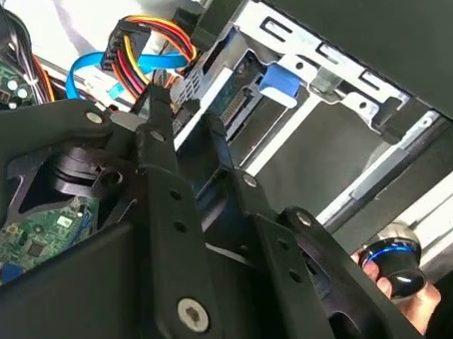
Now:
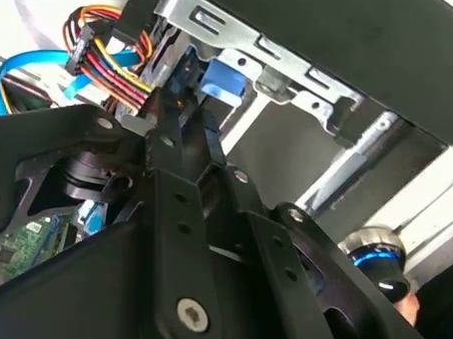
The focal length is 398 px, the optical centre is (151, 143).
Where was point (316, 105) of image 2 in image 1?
[364, 104]
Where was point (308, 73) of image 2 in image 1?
[362, 76]
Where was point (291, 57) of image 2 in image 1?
[348, 61]
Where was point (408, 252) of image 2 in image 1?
[424, 246]
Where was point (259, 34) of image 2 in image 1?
[321, 41]
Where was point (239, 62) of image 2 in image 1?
[297, 66]
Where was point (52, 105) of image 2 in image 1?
[96, 104]
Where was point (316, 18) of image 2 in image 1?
[374, 27]
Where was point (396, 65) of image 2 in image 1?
[442, 69]
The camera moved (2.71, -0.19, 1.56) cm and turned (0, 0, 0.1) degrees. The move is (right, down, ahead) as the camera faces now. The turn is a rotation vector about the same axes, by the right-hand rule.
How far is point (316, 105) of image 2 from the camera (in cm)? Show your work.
Match in image 1: (364, 104)
Lens distortion: small
With the camera's turn undone = (364, 104) rotated by (0, 0, -0.1) degrees = (364, 104)
Parallax in x = 364 − 316 = 48 px
Pixels from centre = 364 − 151 = 213 px
Depth = (focal length × move right − pixels from centre × move ahead) ÷ parallax = (398 × 2.71 − 213 × 1.56) ÷ 48 = (1078.58 − 332.28) ÷ 48 = 746.3 ÷ 48 = 15.5 cm
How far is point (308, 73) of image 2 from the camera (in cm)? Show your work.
Match in image 1: (362, 76)
Lens distortion: small
With the camera's turn undone = (362, 76) rotated by (0, 0, -0.1) degrees = (362, 76)
Parallax in x = 362 − 308 = 54 px
Pixels from centre = 362 − 151 = 211 px
Depth = (focal length × move right − pixels from centre × move ahead) ÷ parallax = (398 × 2.71 − 211 × 1.56) ÷ 54 = (1078.58 − 329.16) ÷ 54 = 749.42 ÷ 54 = 13.9 cm
